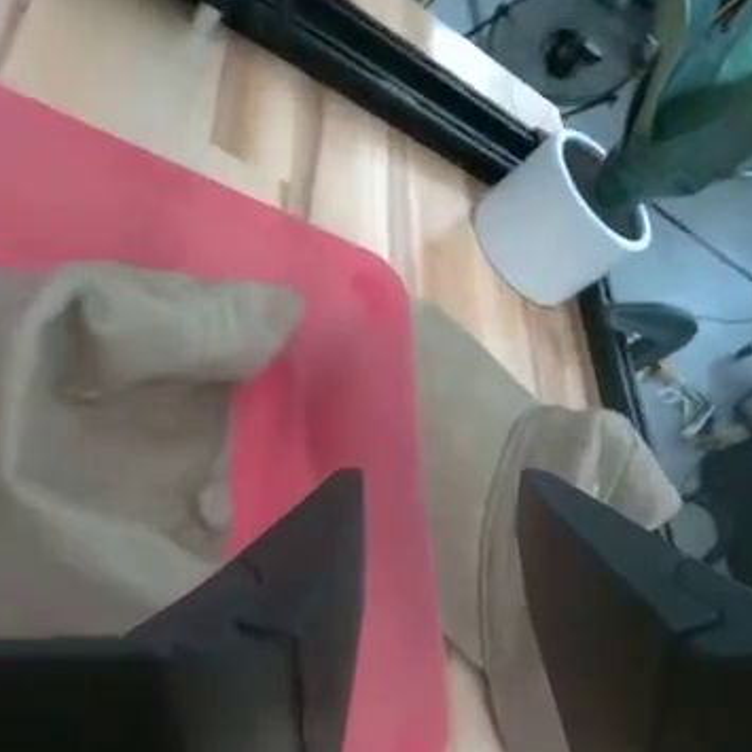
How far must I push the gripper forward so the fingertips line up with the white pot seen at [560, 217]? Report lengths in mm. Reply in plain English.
339 mm forward.
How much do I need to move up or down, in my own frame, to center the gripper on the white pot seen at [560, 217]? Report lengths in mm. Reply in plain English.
Looks like 3 mm up.
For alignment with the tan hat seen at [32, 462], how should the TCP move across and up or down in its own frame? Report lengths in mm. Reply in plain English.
Shift 104 mm left and 28 mm down.
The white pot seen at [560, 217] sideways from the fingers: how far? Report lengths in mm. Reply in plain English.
Approximately 98 mm right.
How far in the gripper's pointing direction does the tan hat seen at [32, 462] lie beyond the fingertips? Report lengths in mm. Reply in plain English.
66 mm or so.
